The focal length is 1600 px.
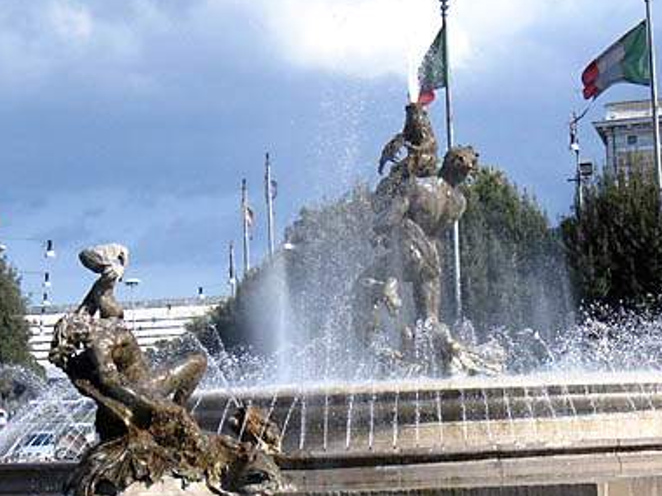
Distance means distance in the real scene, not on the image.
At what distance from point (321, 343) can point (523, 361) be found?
9487 mm

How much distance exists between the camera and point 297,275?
53.3m

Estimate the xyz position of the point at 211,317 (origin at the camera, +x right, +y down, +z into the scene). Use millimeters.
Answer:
(-4624, 2706, 62309)

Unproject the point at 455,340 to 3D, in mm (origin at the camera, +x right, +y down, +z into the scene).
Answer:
(1391, 1031, 17845)

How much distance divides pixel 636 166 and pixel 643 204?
31.0 feet

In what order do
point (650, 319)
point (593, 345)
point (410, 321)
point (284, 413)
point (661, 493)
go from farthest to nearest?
point (650, 319)
point (593, 345)
point (410, 321)
point (284, 413)
point (661, 493)

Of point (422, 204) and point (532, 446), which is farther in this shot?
point (422, 204)

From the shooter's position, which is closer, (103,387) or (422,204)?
(103,387)

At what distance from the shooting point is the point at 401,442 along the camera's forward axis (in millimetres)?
13366

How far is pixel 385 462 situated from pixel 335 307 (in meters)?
8.61

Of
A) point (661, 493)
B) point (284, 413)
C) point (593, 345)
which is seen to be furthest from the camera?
point (593, 345)

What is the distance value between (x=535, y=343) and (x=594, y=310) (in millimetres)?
4615

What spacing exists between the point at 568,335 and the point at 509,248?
14451 mm

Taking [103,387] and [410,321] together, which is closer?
[103,387]

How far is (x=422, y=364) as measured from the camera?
57.0 ft

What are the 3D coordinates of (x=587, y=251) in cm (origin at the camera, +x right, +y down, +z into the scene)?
(722, 10, 4485)

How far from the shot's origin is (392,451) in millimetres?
11873

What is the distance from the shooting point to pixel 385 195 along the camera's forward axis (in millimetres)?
17890

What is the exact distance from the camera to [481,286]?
157 ft

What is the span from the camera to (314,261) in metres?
52.0

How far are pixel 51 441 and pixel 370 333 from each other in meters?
3.97

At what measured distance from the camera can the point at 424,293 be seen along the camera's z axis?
57.8 ft

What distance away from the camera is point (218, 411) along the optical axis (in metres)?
14.3
